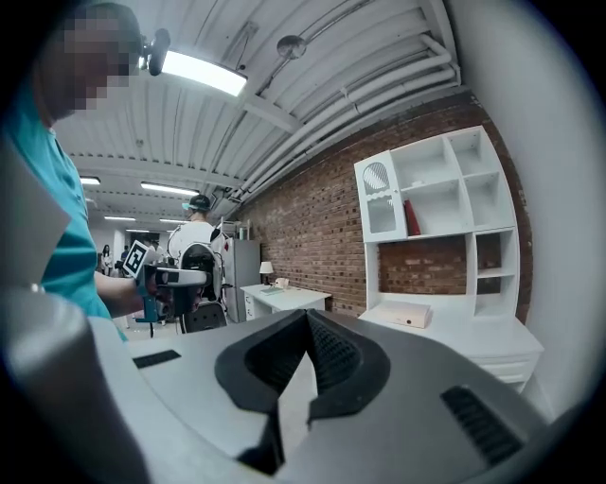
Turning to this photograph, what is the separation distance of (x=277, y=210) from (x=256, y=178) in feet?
2.16

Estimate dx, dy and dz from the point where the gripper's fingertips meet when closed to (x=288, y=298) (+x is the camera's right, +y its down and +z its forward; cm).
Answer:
(-18.6, 55.9, 136.1)

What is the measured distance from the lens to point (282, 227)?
2252 millimetres

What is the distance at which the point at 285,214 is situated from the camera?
2.21 meters

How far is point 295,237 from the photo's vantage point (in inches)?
79.46

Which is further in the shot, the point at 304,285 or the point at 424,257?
the point at 304,285

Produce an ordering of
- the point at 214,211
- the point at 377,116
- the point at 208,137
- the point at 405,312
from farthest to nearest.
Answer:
the point at 214,211 → the point at 208,137 → the point at 377,116 → the point at 405,312

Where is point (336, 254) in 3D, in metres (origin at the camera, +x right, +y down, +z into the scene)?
(0.328, 0.147, 1.531)

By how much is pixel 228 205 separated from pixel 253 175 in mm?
1768

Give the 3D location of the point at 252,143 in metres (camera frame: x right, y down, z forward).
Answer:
(-0.840, -1.527, 1.898)

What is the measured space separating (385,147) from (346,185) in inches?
22.16

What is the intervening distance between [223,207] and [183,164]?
1617 mm

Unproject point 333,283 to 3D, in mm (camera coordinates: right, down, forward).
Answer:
(303, 465, 1539)

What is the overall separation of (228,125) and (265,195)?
4.629 ft

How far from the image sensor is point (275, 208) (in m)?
2.43

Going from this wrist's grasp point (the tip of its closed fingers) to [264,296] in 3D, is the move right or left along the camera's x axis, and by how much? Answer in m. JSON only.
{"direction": "left", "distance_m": 0.464}

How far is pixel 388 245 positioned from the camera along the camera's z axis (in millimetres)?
1147

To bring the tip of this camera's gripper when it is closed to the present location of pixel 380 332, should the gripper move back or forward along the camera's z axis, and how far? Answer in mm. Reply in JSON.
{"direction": "back", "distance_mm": 36}

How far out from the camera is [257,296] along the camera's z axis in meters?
1.55

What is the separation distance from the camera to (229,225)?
263.8 cm

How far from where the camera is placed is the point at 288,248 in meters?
2.13

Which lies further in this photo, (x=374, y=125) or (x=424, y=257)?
(x=374, y=125)

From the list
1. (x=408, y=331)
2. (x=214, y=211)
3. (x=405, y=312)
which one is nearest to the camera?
(x=408, y=331)

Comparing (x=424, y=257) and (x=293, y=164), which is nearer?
(x=424, y=257)

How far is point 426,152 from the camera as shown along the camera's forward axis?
30.44 inches

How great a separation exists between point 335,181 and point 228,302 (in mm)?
2747

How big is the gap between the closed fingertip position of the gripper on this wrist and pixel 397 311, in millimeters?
908
